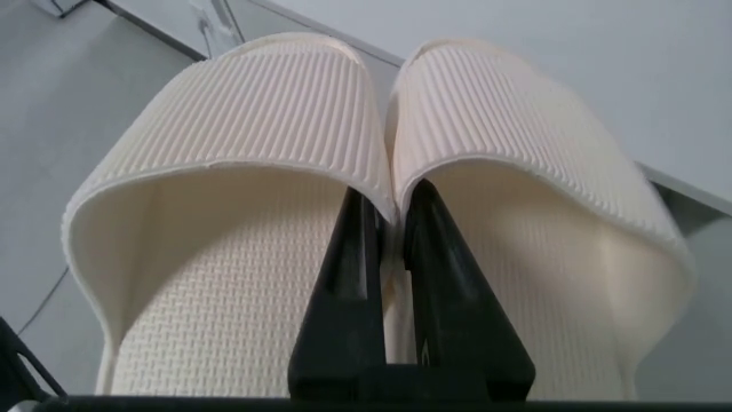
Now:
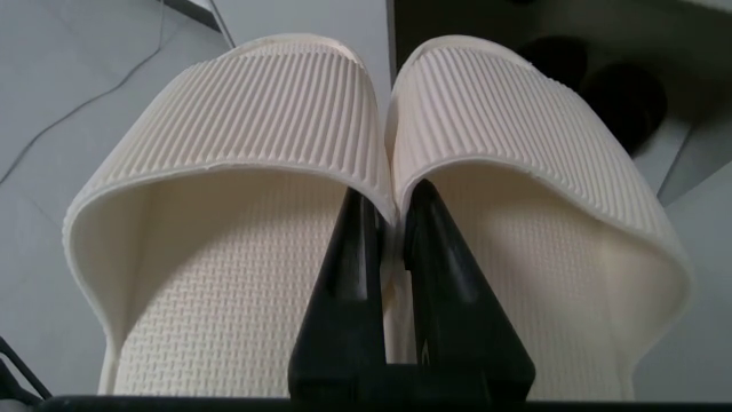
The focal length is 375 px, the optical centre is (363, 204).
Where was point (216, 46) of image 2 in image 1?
hidden
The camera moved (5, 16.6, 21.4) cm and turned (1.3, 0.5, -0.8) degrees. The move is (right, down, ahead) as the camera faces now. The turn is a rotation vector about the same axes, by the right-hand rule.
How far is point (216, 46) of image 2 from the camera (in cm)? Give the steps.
Same point in image 1: hidden, so can't triangulate
Depth by eye: about 100.2 cm
